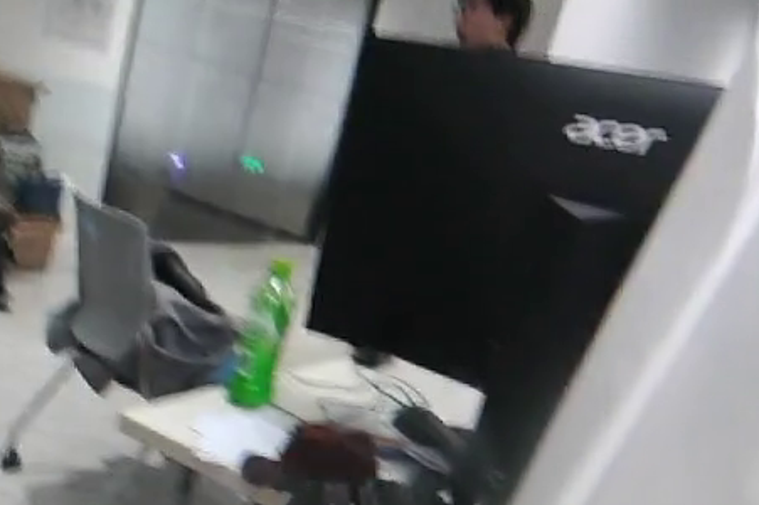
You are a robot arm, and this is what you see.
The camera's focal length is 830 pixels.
Lengthwise, the green bottle comes in at around 0.2m.
In this image, the depth of the green bottle is roughly 1.2m.
